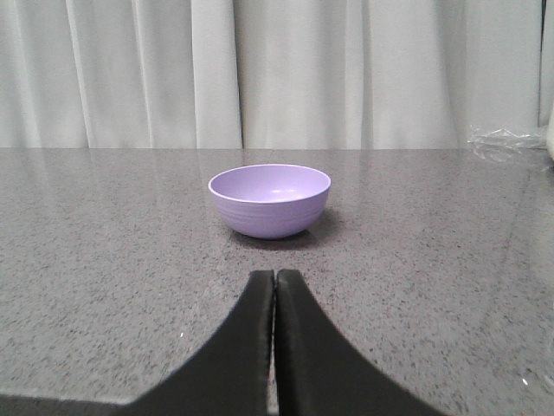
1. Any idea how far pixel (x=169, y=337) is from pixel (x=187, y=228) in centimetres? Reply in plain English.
The distance is about 19.4cm.
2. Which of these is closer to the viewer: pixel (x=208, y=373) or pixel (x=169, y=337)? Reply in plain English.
Pixel (x=208, y=373) is nearer the lens.
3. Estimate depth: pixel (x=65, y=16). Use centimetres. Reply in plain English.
82.3cm.
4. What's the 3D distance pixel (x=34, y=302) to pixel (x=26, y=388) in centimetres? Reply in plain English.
Roughly 10.6cm in a straight line.
